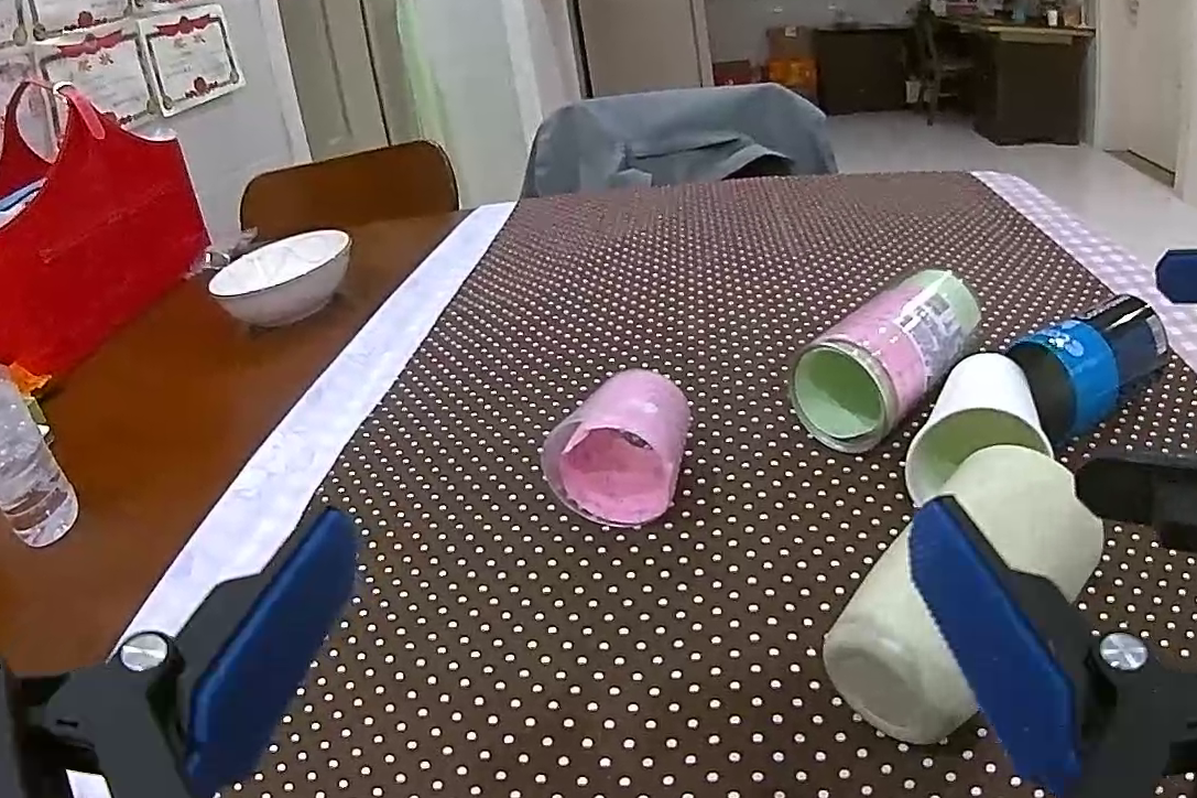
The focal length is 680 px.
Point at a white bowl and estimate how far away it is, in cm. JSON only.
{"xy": [259, 301], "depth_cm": 60.7}
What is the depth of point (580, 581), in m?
0.308
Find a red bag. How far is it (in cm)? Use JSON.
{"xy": [112, 227], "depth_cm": 71.4}
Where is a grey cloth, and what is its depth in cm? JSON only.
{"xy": [663, 137], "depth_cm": 108.5}
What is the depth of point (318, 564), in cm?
9.4
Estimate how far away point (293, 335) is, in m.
0.610
